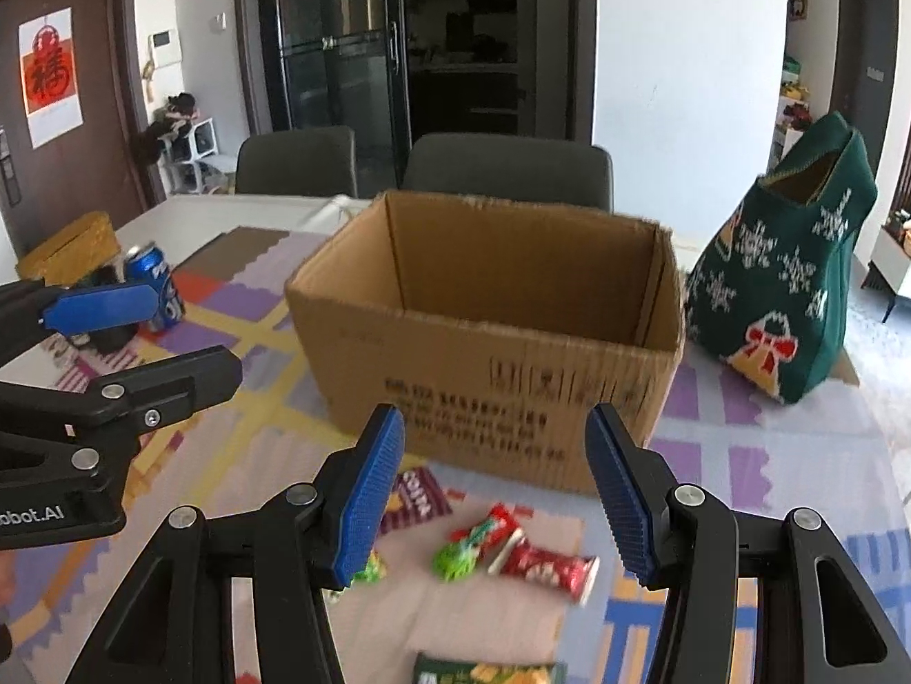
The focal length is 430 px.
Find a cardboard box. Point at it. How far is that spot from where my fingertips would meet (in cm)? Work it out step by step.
Where the fingertips would meet: pixel (498, 415), depth: about 12.9 cm
Cardboard box: pixel (489, 382), depth: about 22.4 cm
Forward = object depth - fingertip depth = 22.4 - 12.9 = 9.5 cm
Right of the fingertips: about -0.4 cm
Down from the fingertips: about 0.8 cm
Straight-line distance = sqrt(forward^2 + right^2 + down^2) = sqrt(9.5^2 + (-0.4)^2 + 0.8^2) = 9.5 cm
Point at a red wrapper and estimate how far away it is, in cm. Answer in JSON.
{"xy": [570, 575], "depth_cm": 21.4}
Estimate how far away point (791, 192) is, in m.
0.30
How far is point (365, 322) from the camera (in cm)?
22.8
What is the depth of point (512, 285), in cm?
36.1
